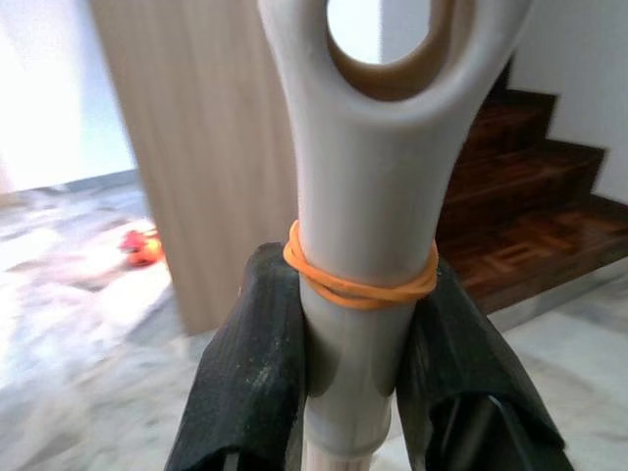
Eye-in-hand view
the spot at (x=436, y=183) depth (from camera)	0.057 metres
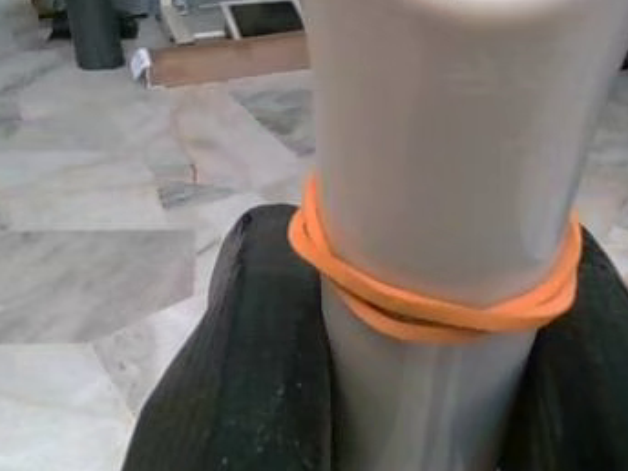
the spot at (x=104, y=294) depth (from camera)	1.305 metres
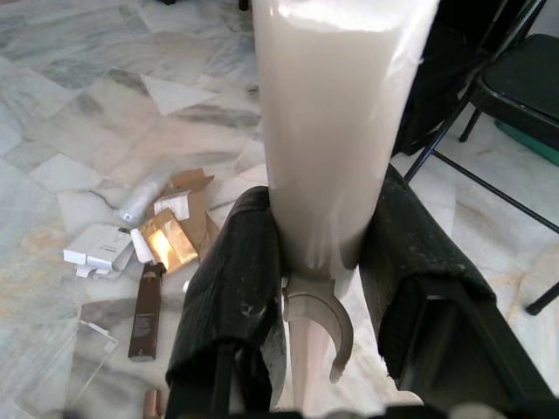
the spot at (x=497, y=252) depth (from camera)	0.951 metres
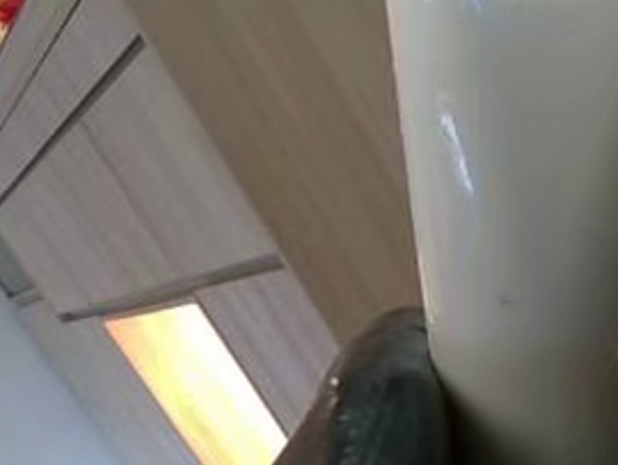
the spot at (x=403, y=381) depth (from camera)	0.070 metres
